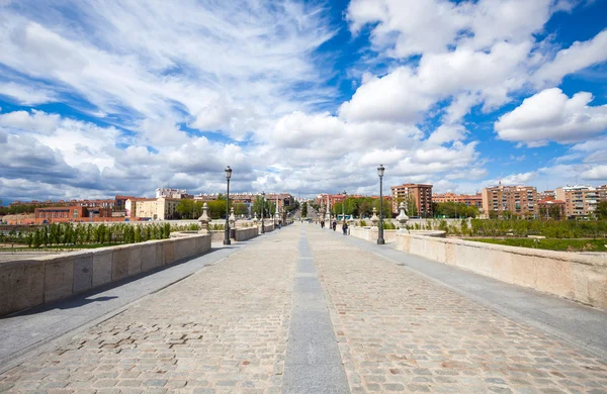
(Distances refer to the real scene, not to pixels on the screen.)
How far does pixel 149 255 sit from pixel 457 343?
9.46 metres

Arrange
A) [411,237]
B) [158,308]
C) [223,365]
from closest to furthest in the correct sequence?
[223,365], [158,308], [411,237]

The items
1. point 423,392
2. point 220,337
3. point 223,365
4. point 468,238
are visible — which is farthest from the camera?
point 468,238

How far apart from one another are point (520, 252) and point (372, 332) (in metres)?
5.38

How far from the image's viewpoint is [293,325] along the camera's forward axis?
504cm

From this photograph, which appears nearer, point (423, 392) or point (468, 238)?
point (423, 392)

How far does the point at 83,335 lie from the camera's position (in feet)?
15.2

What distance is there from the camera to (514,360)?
3.82 meters

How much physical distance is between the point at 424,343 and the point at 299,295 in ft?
10.8

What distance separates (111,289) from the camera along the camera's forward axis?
7715 mm

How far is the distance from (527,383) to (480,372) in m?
0.42

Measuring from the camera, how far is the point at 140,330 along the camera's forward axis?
4.86 m

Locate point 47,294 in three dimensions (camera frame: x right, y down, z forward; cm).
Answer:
(-493, 188, 634)

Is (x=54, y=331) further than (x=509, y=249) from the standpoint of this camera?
No

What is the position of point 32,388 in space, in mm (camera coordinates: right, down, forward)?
(-2602, 1843, 3174)

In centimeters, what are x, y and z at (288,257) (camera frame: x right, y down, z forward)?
(-67, 273, 1499)

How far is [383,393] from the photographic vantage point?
3.06 metres

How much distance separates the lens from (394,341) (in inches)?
173

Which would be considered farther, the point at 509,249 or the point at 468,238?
the point at 468,238

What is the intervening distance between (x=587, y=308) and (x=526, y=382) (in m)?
3.82

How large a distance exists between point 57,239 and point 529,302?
3338 cm

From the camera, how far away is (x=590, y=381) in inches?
130

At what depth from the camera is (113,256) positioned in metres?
8.71
